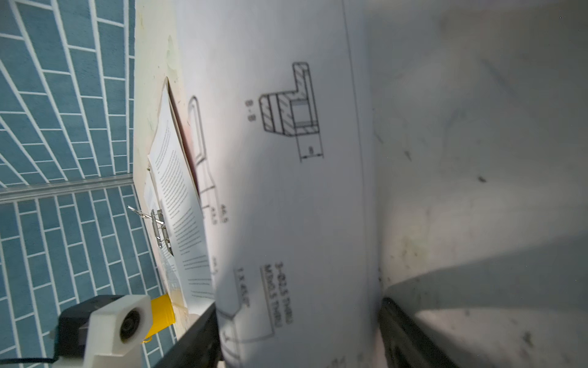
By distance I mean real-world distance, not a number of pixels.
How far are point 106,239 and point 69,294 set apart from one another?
0.556 feet

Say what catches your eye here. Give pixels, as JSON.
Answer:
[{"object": "bulging paper", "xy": [286, 191]}]

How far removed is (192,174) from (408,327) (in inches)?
10.28

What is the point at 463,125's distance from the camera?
0.063 meters

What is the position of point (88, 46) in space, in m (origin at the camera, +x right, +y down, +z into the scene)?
(-0.372, -0.241, 0.366)

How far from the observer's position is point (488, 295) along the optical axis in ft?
0.216

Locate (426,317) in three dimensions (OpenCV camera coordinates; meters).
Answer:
(0.051, 0.046, 0.081)

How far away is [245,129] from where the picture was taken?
0.066m

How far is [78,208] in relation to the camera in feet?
2.351

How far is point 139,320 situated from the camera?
0.503 ft

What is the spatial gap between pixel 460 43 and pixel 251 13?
0.064m

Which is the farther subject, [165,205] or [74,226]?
[74,226]

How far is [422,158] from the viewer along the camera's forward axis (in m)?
0.073

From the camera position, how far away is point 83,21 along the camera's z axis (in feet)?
1.090

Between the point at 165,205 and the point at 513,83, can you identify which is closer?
the point at 513,83

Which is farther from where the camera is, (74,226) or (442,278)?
(74,226)

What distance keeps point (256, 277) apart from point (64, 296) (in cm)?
95.0

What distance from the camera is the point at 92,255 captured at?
2.299ft
